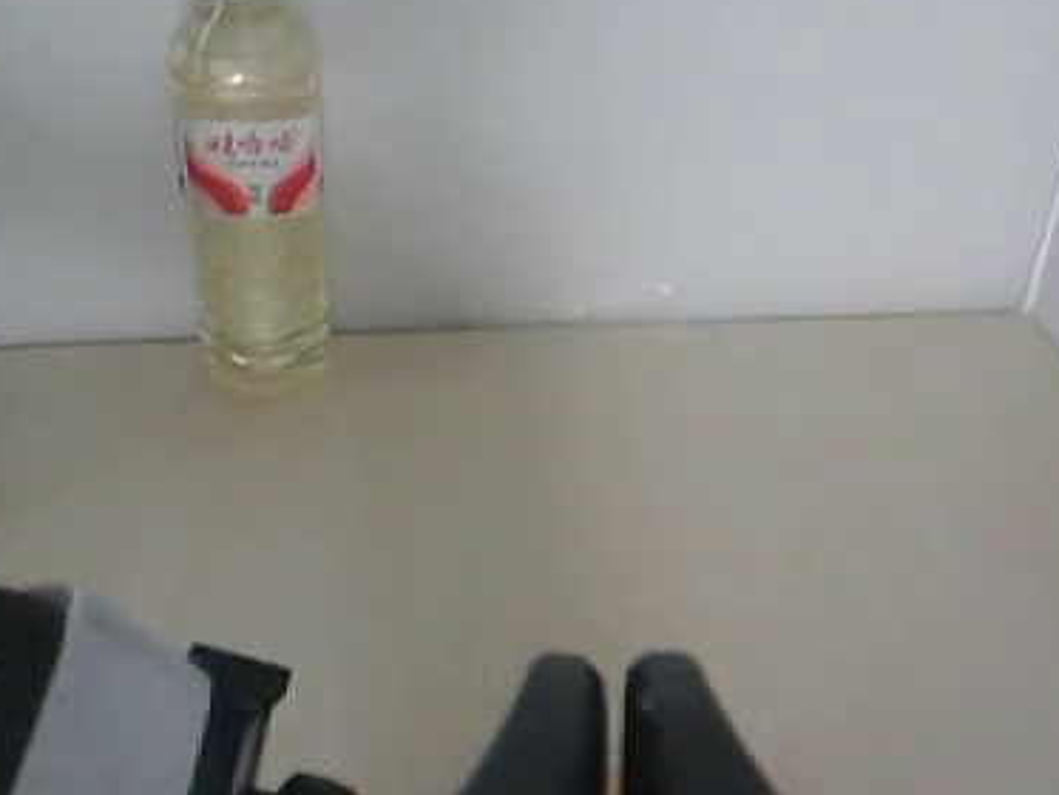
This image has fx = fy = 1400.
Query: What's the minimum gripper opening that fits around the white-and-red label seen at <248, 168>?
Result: My estimate is 5.9 centimetres.
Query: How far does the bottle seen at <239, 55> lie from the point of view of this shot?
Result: Estimated at 57.8 centimetres.
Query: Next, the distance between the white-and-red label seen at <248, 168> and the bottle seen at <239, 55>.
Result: The distance is about 4.7 centimetres.
